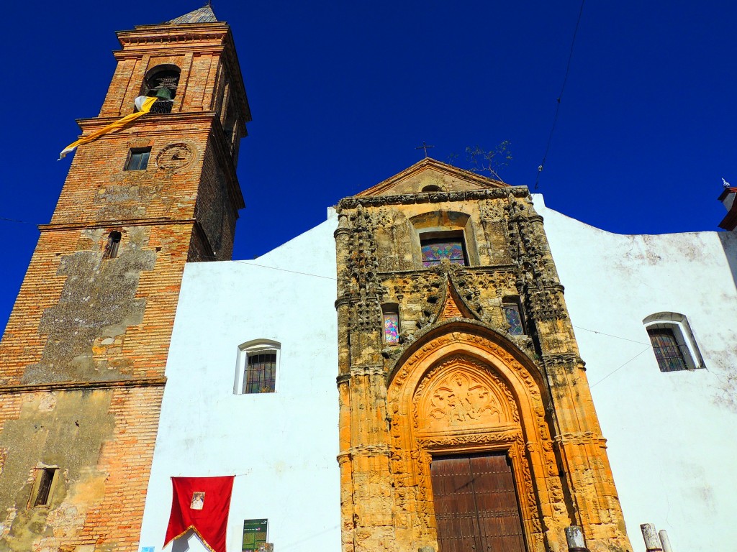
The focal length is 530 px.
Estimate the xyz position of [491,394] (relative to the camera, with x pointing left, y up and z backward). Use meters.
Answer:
(-2.54, -2.47, -10.91)

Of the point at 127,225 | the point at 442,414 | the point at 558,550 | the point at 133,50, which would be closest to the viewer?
the point at 558,550

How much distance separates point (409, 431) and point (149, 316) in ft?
20.2

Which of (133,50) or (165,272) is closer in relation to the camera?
(165,272)

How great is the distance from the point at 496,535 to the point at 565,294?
5.18 meters

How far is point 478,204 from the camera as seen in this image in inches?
524

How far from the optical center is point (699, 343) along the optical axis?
10.9 meters

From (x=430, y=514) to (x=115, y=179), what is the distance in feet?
38.0

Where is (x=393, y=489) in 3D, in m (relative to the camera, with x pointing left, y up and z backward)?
(-0.45, -3.89, -9.62)

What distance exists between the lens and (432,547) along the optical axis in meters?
9.07

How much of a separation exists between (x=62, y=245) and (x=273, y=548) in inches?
348

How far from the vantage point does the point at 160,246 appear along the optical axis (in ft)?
41.7

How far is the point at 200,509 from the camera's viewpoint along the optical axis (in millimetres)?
9336

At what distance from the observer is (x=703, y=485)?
9391 millimetres

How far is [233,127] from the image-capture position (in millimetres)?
19516

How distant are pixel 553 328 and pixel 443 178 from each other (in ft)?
17.4

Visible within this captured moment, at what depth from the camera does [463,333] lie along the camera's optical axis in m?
11.3

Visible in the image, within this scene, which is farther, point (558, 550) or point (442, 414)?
point (442, 414)

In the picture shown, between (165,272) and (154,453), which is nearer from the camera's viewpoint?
(154,453)

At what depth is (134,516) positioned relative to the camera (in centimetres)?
933

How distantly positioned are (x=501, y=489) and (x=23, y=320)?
10.7 meters

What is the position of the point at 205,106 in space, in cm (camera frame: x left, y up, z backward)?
(501, 523, -1619)

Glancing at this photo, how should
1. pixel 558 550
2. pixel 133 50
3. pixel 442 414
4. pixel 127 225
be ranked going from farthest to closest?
1. pixel 133 50
2. pixel 127 225
3. pixel 442 414
4. pixel 558 550
